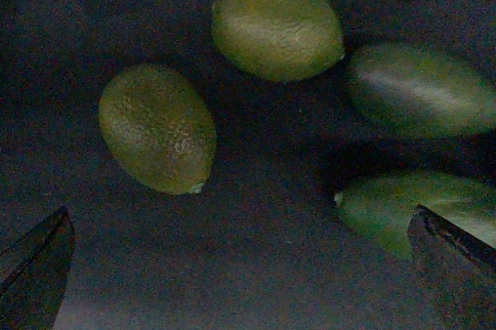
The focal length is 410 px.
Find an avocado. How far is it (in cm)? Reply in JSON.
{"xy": [157, 128], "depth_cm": 22.6}
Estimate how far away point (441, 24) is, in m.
0.278
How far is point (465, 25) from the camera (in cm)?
27.6
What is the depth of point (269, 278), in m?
0.230
